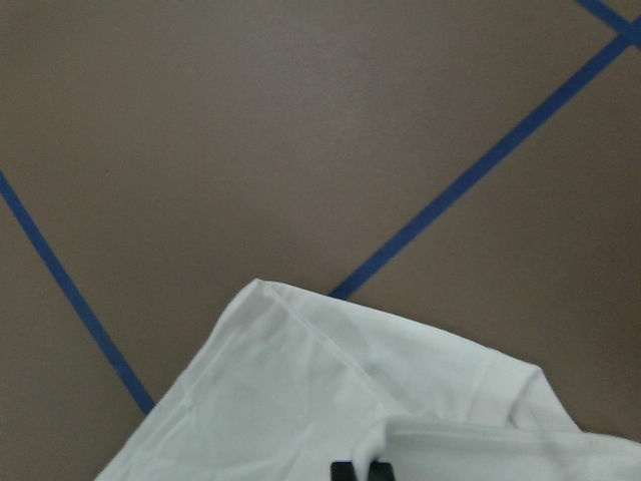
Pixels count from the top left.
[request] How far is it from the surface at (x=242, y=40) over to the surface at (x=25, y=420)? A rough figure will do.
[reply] 31 cm.
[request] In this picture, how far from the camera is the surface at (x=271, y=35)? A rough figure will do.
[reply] 34 cm.
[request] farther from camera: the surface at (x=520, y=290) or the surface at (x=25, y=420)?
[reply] The surface at (x=25, y=420).
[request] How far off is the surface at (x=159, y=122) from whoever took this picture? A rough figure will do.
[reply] 35 cm.
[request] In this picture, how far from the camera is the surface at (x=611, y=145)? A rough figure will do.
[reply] 28 cm.
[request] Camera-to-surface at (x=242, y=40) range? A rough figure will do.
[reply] 35 cm.
